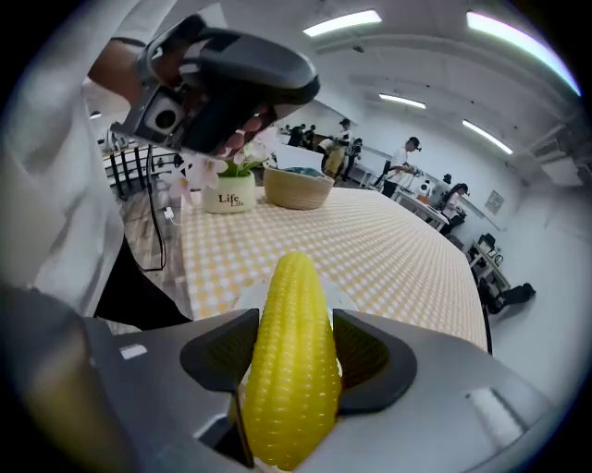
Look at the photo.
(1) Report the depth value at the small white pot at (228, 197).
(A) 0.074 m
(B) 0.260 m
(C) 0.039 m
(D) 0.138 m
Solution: B
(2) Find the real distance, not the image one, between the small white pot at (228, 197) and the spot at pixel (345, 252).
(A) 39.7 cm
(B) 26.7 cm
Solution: B
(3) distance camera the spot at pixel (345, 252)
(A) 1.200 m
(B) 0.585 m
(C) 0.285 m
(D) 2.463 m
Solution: C
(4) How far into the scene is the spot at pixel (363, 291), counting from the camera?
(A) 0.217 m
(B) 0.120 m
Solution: A
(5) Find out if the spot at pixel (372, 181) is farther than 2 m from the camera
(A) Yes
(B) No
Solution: A
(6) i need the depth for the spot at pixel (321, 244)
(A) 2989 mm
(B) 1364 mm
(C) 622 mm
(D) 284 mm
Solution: D
